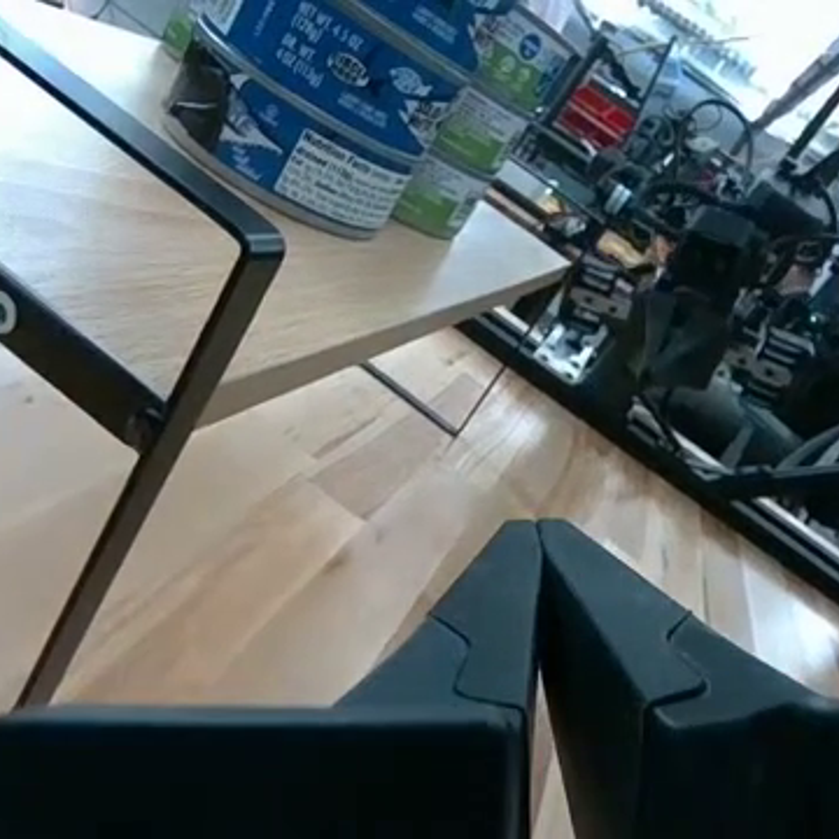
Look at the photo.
Q: left or right for the tins at (334, 106)
Tell me briefly.
A: Measured against the claw, the tins at (334, 106) lie left.
Q: If the hand keeps moving straight where it points, how far until the fingertips are level with the tins at (334, 106)? Answer in a sentence.
A: The along-axis distance from the fingertips to the tins at (334, 106) works out to 147 mm.
Q: What vertical jog, in the tool frame, puts the fingertips in line with the tins at (334, 106)? Answer in a sentence.
A: In the wrist view, the vertical jog that puts the tool tip in line with the tins at (334, 106) is 69 mm up.
